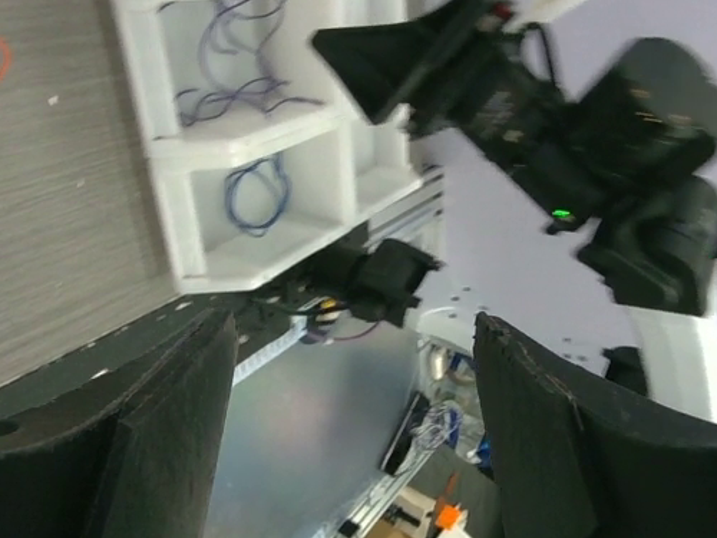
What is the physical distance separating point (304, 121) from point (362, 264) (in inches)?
7.63

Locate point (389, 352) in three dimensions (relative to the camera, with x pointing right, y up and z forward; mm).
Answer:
(49, -130, 890)

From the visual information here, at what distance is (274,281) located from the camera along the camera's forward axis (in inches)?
24.05

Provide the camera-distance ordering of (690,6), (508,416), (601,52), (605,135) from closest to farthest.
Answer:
(508,416) < (605,135) < (690,6) < (601,52)

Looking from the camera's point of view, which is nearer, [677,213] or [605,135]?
[605,135]

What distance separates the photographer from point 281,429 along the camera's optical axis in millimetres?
705

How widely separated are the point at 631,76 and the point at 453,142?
1.986 ft

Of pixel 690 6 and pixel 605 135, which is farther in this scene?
pixel 690 6

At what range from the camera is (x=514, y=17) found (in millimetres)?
317

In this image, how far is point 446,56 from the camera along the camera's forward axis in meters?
0.32

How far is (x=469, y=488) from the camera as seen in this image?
4140 millimetres

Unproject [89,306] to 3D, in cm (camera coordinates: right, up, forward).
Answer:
(-21.5, -3.0, 45.2)

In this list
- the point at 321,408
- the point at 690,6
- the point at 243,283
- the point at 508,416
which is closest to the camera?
the point at 508,416

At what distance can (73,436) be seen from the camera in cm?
6.7

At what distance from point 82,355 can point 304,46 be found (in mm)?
327

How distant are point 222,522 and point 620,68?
61.8cm

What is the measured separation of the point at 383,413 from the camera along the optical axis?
922mm

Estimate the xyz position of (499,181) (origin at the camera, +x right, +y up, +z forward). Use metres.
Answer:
(0.213, 0.132, 0.841)

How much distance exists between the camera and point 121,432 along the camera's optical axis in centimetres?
7.7

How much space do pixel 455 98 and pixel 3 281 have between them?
331 mm

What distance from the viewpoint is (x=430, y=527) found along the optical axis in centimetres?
294.5

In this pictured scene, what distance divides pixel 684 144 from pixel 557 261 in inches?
23.12

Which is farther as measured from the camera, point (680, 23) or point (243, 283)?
point (680, 23)
